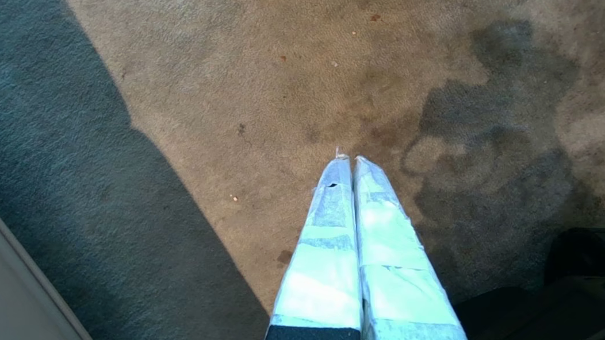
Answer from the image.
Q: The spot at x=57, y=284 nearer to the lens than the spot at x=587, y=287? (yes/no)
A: no
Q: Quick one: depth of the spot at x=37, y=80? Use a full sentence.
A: The distance between the lens and the spot at x=37, y=80 is 519 mm.
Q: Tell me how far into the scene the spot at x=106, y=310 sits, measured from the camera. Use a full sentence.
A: Judging by eye, the spot at x=106, y=310 is 581 mm from the camera.
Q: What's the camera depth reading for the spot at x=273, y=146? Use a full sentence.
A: The spot at x=273, y=146 has a depth from the camera of 510 mm.
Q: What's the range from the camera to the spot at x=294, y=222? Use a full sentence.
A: The distance between the lens and the spot at x=294, y=222 is 528 mm.
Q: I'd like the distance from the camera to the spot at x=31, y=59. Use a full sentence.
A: From where the picture was taken, the spot at x=31, y=59 is about 514 mm away.
